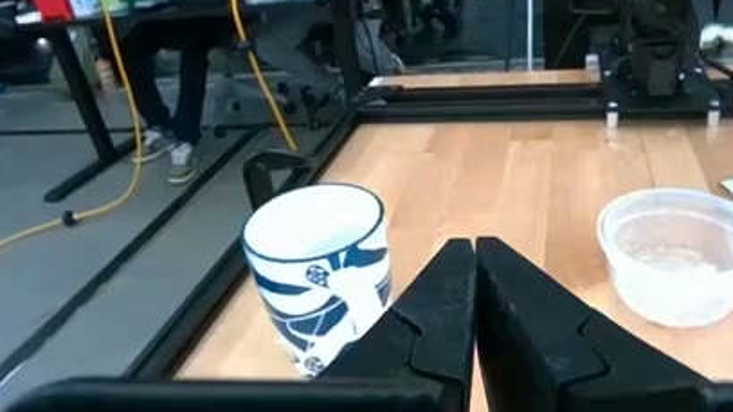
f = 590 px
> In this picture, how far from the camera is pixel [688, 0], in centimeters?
32.4 centimeters.
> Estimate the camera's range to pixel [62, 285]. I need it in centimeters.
218.0 centimeters.
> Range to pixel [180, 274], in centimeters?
211.6 centimeters.
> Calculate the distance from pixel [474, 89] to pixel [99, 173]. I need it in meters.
2.655 meters.
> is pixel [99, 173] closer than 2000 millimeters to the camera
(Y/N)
N.
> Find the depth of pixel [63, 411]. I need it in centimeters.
3.9 centimeters.
